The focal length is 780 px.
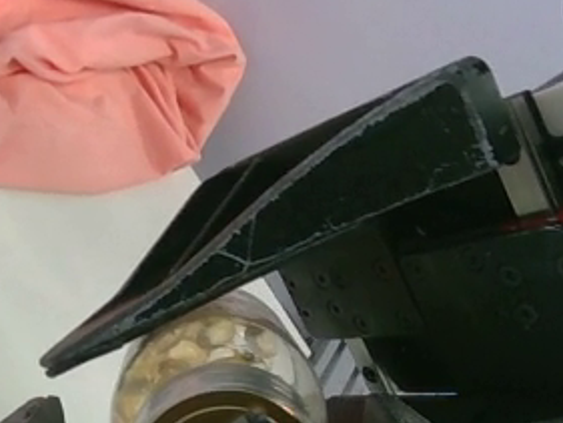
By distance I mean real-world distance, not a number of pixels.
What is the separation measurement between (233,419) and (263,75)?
24.14 inches

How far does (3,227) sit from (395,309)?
353 millimetres

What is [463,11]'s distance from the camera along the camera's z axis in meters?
0.665

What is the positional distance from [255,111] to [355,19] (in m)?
0.123

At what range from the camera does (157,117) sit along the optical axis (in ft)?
2.117

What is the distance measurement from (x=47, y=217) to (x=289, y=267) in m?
0.339

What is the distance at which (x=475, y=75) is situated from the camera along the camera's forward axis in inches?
6.17

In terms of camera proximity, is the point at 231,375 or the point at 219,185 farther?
the point at 219,185

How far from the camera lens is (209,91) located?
0.693 metres

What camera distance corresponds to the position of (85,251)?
546 mm

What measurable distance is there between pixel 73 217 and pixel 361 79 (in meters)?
0.291

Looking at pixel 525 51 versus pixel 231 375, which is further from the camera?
pixel 525 51

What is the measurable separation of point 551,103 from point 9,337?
1.216 ft

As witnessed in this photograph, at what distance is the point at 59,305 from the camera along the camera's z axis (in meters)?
0.500

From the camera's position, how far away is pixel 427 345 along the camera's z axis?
0.689 ft

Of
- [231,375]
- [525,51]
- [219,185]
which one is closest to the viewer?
[231,375]

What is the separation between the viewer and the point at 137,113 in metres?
0.641

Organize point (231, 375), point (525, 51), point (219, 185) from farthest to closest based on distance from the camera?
1. point (525, 51)
2. point (219, 185)
3. point (231, 375)

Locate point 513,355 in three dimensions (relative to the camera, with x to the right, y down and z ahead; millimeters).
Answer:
(55, 34, 186)

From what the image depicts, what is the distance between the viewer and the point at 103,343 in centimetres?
18.4

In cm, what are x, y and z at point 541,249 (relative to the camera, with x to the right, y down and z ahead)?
(5.5, 0.8, 17.0)

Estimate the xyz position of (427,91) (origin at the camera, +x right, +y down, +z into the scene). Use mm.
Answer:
(28, -23, 158)
